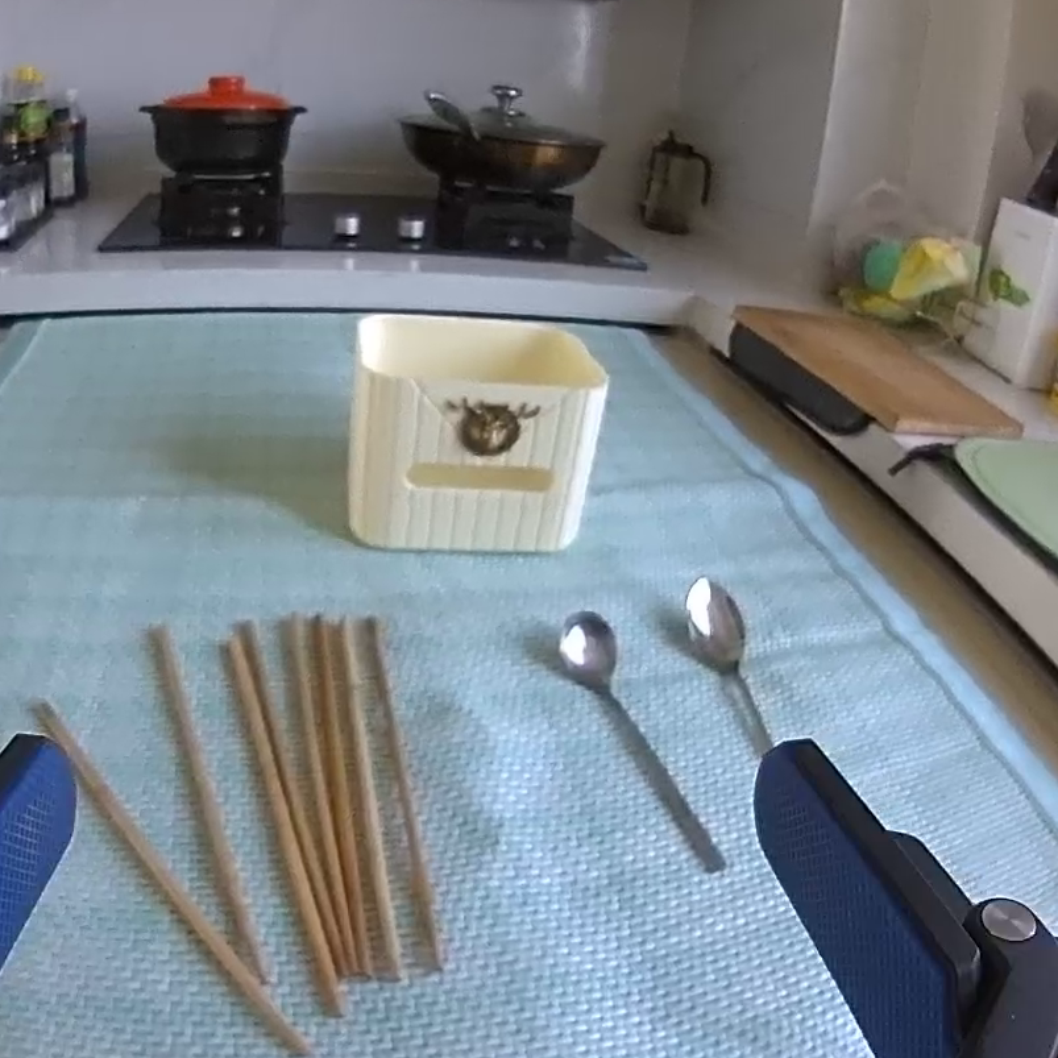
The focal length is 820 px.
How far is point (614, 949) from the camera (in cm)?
30.4
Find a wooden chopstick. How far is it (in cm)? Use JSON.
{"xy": [244, 980], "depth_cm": 27.6}
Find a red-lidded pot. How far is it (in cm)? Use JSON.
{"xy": [229, 124], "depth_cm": 103.0}
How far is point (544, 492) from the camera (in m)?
0.54
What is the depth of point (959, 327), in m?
0.96
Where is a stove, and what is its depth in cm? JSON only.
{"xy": [200, 214], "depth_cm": 108.5}
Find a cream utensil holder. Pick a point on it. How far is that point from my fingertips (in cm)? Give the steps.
Where the fingertips would meet: pixel (409, 725), depth ≈ 13.1 cm
Cream utensil holder: pixel (471, 417), depth ≈ 50.1 cm
Forward = object depth − fingertip depth = 50.1 − 13.1 = 37.0 cm
Right of the fingertips ≈ 3.8 cm
Down from the fingertips ≈ -9.4 cm
Straight-line distance = √(forward² + right² + down²) = √(37.0² + 3.8² + (-9.4)²) = 38.4 cm
